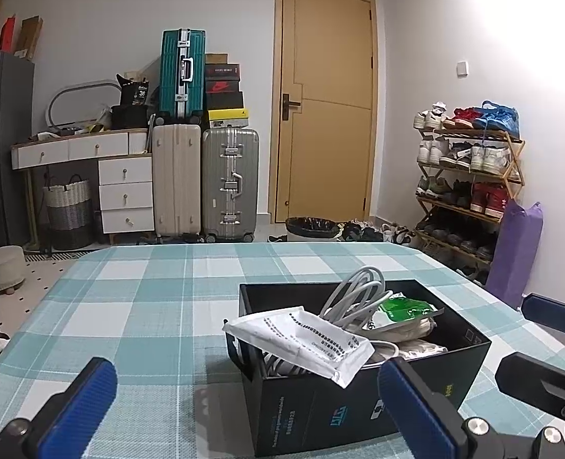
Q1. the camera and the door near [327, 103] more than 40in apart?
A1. Yes

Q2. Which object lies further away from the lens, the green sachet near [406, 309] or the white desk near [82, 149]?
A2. The white desk

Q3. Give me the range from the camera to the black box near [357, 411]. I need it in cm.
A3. 16.9cm

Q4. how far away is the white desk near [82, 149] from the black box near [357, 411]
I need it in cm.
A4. 199.8cm

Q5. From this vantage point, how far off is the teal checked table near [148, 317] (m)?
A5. 0.318m

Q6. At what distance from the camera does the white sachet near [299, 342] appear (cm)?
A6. 16.8cm

